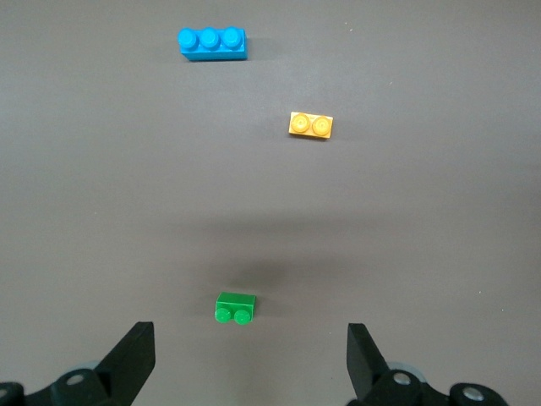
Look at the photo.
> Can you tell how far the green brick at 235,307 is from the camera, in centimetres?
54.6 centimetres.
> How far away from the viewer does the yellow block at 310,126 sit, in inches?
It's about 19.0 inches away.
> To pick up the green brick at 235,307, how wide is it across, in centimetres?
Looks like 6.3 centimetres.
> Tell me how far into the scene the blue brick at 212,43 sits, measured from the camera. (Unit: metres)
0.462 metres or so.
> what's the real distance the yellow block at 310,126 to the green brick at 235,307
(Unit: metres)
Roughly 0.316 metres.
